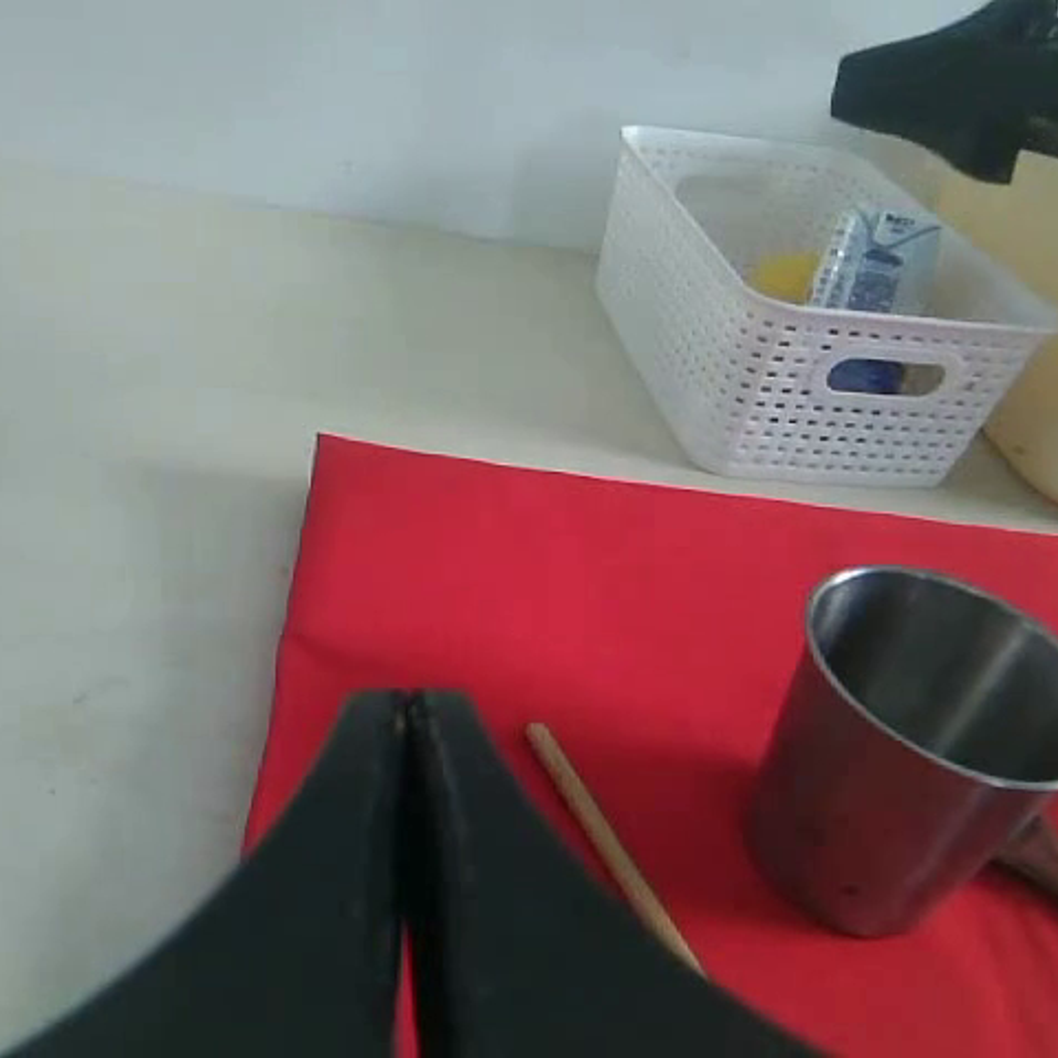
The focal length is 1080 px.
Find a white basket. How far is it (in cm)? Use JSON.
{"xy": [816, 331], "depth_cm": 44.1}
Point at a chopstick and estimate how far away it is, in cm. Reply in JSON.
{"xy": [607, 838], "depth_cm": 31.3}
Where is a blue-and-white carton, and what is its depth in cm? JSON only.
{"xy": [871, 252], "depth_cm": 50.2}
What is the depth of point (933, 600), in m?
0.31
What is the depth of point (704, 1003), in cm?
6.4
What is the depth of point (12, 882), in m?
0.28
